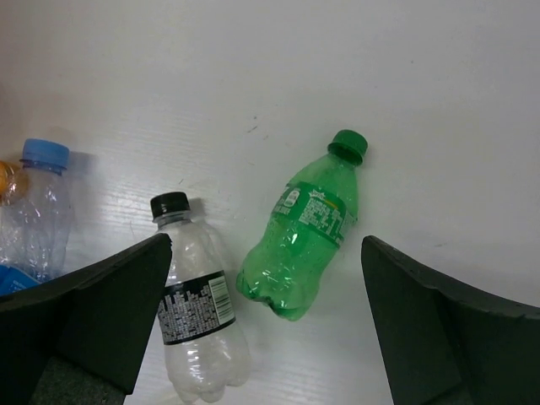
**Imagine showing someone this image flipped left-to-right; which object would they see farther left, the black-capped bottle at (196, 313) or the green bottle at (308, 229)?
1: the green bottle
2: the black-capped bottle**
1: the green bottle

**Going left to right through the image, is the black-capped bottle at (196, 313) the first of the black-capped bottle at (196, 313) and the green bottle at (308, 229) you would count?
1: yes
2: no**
1: yes

